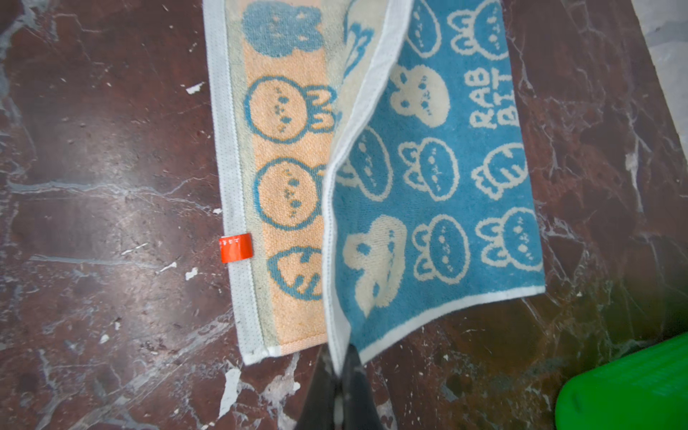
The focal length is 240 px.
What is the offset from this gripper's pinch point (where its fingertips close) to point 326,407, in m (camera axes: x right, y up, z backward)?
(-0.001, 0.003, 0.030)

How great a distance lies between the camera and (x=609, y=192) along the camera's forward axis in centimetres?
26.0

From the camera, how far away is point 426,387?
0.616 feet

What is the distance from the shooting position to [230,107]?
0.558ft

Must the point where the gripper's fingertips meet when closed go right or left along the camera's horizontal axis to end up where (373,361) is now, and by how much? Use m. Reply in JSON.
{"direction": "right", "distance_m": 0.030}

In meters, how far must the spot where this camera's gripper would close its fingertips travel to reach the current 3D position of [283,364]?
0.089

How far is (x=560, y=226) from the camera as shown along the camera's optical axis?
239 mm

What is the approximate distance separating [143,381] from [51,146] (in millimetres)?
143

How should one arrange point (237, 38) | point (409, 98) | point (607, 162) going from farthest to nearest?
point (607, 162) > point (409, 98) > point (237, 38)

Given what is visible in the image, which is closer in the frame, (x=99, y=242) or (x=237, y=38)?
(x=99, y=242)

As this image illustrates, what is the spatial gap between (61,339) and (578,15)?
0.536 m

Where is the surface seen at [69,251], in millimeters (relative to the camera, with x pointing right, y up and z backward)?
(-156, -19, -142)

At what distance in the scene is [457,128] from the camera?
210 mm

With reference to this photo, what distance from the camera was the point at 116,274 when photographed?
0.480 ft

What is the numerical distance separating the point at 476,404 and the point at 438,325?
0.225 feet

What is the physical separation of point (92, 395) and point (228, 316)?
7.9cm

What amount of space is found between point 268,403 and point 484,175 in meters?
0.234

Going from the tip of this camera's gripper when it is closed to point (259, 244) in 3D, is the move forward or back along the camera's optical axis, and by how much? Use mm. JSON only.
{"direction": "forward", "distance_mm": 70}

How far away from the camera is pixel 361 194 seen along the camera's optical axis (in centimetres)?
17.1

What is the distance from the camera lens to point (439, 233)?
19.5 centimetres

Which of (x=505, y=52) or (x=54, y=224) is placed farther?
(x=505, y=52)

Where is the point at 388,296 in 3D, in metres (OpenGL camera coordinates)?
(0.038, -0.053, -0.170)

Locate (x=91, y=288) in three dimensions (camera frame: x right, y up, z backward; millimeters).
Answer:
(-144, -40, -143)

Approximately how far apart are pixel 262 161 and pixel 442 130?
15.0 centimetres

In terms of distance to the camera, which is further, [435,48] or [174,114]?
[435,48]

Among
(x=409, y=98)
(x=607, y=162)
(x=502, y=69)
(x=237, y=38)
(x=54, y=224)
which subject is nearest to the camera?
(x=54, y=224)

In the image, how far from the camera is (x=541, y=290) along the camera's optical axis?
203 mm
